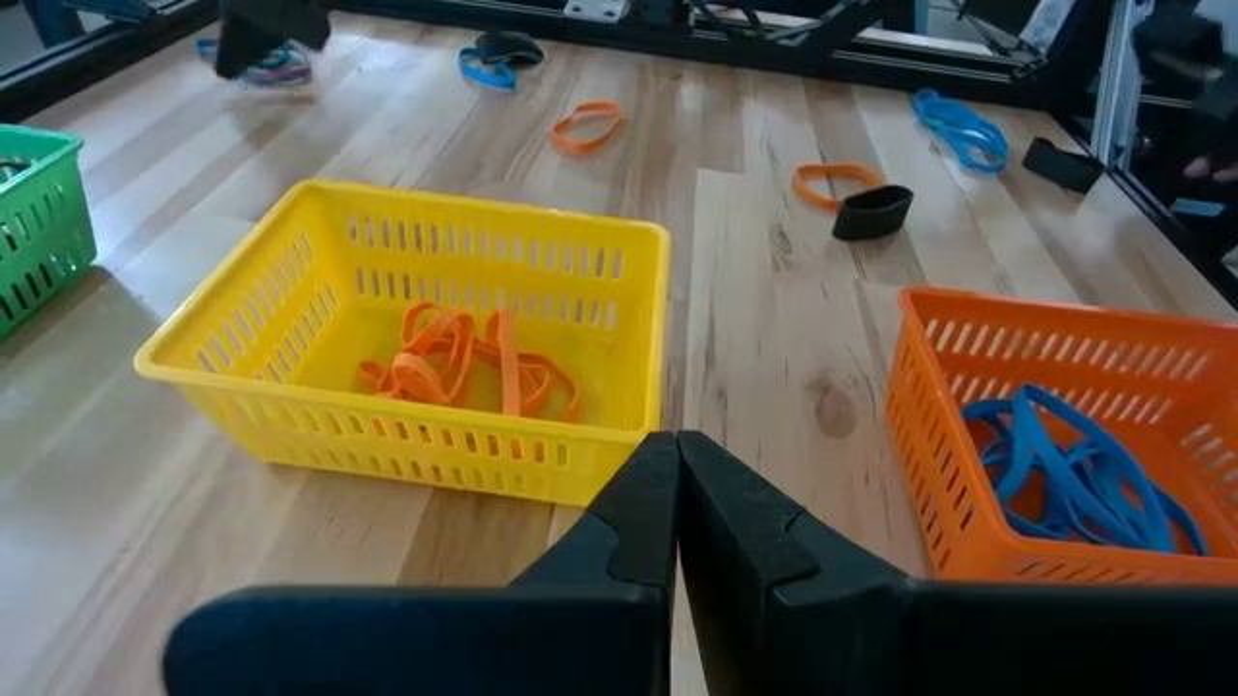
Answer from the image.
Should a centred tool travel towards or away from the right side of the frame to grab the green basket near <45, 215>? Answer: away from
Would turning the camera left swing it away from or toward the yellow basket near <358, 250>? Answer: toward
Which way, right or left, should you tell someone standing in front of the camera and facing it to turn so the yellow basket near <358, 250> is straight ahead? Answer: right
